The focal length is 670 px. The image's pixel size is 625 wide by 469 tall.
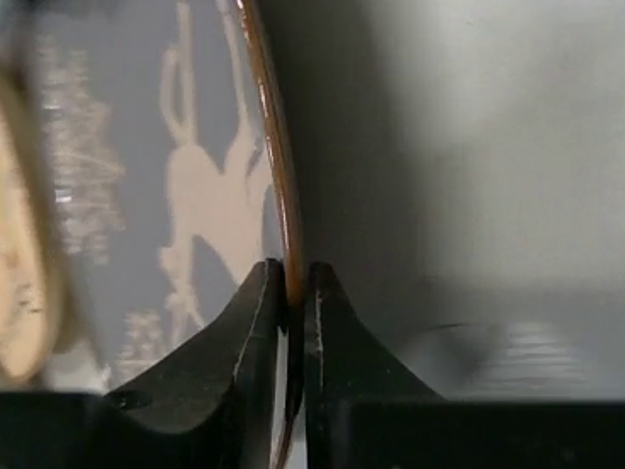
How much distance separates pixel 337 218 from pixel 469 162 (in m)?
0.04

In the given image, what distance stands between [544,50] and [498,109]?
0.54 inches

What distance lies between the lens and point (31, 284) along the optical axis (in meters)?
0.32

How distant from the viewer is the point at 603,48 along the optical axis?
10.2 centimetres

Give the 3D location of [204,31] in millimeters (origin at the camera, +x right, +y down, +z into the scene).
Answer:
(-27, -51, 165)

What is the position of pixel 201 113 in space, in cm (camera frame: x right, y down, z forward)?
(-3.0, -3.2, 17.7)

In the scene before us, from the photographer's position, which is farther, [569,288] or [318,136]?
[318,136]

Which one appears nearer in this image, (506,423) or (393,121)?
(506,423)

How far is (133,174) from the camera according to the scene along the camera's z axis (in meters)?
0.23

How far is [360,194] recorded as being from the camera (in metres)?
0.15

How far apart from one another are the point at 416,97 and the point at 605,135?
40mm

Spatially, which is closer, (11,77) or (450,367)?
(450,367)

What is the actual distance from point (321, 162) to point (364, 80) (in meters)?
0.03

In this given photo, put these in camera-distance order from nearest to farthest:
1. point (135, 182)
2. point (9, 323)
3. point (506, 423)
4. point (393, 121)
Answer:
1. point (506, 423)
2. point (393, 121)
3. point (135, 182)
4. point (9, 323)

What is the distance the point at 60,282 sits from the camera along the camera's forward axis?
0.31m

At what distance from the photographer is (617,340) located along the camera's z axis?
0.11 metres

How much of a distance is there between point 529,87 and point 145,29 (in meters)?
0.12

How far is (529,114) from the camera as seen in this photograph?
0.12 meters

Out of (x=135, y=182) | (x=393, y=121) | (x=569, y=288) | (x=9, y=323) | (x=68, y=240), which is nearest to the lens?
(x=569, y=288)

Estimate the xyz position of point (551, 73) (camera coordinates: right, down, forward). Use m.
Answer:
(0.040, -0.027, 0.110)

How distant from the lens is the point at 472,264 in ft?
0.43

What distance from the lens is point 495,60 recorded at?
0.385 feet

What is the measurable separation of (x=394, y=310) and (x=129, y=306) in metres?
0.14
